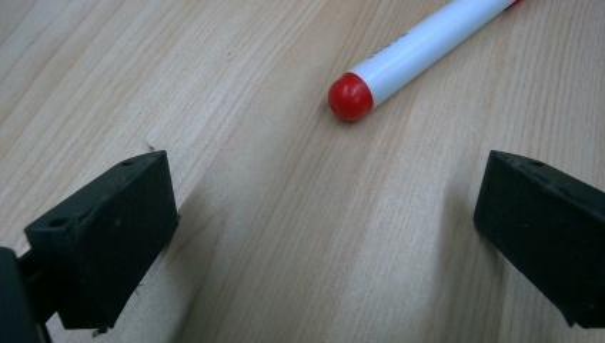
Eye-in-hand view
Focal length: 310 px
Determine the physical width of the red cap at (350, 96). Give it in millimeters. Reply in plain English. Approximately 13 millimeters.
What's the z-distance of the red cap at (350, 96) from the camera, in millimeters? Reply in plain English. The depth is 97 millimeters.
Please compute the straight-line distance between the red-capped marker at (370, 82) and the red cap at (350, 96). Give it in millimeters. Reply in plain English. Estimated: 8 millimeters.
